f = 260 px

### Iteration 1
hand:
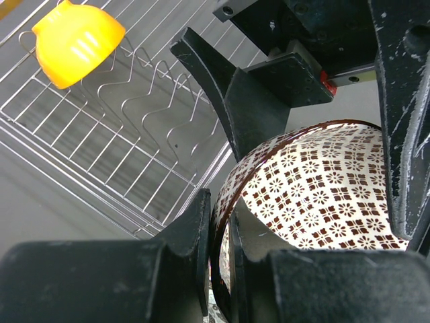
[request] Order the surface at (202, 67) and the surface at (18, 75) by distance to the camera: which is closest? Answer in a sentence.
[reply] Out of the surface at (202, 67) and the surface at (18, 75), closest to the camera is the surface at (202, 67).
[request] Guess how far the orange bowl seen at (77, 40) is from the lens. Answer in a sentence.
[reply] Measured from the camera, the orange bowl seen at (77, 40) is 28.2 centimeters away.
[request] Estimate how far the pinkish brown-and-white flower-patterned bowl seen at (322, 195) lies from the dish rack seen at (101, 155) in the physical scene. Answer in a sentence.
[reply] Going straight from the dish rack seen at (101, 155) to the pinkish brown-and-white flower-patterned bowl seen at (322, 195) covers 31.0 centimeters.
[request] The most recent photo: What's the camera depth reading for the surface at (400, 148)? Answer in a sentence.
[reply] The surface at (400, 148) sits 9.8 centimeters from the camera.

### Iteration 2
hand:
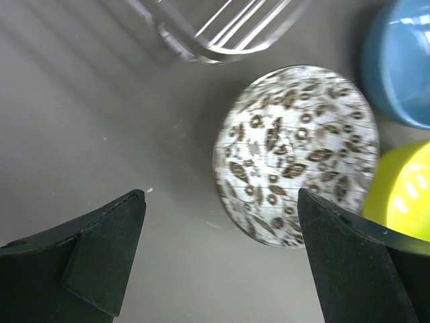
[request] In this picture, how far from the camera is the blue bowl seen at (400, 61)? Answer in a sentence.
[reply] The blue bowl seen at (400, 61) lies at roughly 23.4 centimeters from the camera.
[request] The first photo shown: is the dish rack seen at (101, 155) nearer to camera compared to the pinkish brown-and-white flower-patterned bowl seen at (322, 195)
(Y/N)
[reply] N
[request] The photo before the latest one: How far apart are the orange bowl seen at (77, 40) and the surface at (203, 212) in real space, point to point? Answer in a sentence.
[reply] The Euclidean distance from the orange bowl seen at (77, 40) to the surface at (203, 212) measures 27.4 centimeters.

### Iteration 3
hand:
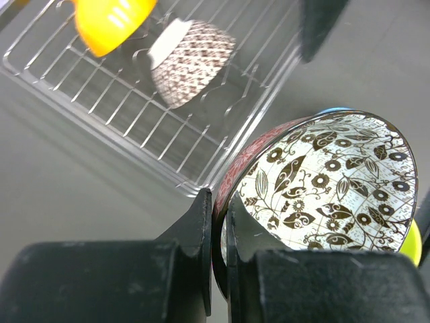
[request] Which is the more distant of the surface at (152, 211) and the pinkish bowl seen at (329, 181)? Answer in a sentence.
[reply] Between the surface at (152, 211) and the pinkish bowl seen at (329, 181), the object deeper in the scene is the surface at (152, 211).
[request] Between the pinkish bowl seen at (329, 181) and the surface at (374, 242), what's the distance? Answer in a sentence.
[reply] From the pinkish bowl seen at (329, 181) to the surface at (374, 242) it is 4.3 centimeters.
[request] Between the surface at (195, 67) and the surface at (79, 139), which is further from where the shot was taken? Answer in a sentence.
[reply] From the camera's viewpoint, the farther of the surface at (79, 139) and the surface at (195, 67) is the surface at (79, 139).
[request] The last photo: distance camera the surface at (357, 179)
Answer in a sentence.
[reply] Along the camera's viewing axis, the surface at (357, 179) is 16.0 centimeters out.
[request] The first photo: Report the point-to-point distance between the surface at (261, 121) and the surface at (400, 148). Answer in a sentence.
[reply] Measured in 3D, the distance from the surface at (261, 121) to the surface at (400, 148) is 9.8 centimeters.
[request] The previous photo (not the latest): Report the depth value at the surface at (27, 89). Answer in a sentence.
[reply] The distance from the camera to the surface at (27, 89) is 16.9 centimeters.
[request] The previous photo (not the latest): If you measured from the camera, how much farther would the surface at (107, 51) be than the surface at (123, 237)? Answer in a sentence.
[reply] Along the optical axis, the surface at (107, 51) is offset behind the surface at (123, 237) by 6.0 centimeters.
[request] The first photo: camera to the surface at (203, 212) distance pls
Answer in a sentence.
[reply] The picture puts the surface at (203, 212) at a depth of 10.7 centimeters.
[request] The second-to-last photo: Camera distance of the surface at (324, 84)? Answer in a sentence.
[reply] The distance from the camera to the surface at (324, 84) is 17.0 centimeters.
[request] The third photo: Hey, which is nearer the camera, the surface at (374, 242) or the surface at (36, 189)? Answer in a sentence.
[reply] In the comparison between the surface at (374, 242) and the surface at (36, 189), the closer to the camera is the surface at (374, 242).
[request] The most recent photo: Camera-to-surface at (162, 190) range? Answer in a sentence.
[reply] Along the camera's viewing axis, the surface at (162, 190) is 37.2 centimeters out.
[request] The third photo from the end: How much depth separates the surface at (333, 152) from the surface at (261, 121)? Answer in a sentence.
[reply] With the surface at (333, 152) set to zero depth, the surface at (261, 121) sits at 4.6 centimeters.
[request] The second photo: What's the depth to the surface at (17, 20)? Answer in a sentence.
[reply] The surface at (17, 20) lies at roughly 16.2 centimeters from the camera.
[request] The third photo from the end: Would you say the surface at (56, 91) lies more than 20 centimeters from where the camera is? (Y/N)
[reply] Y
